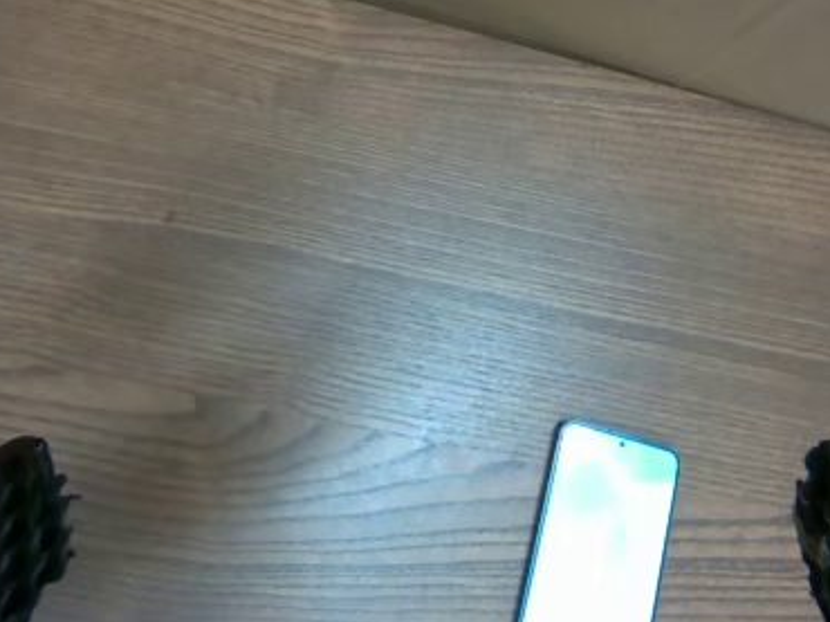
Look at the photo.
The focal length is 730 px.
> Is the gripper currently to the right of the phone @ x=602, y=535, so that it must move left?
No
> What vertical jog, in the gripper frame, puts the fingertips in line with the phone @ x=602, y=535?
Down 263 millimeters
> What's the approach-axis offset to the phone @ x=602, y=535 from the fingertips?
218 millimeters
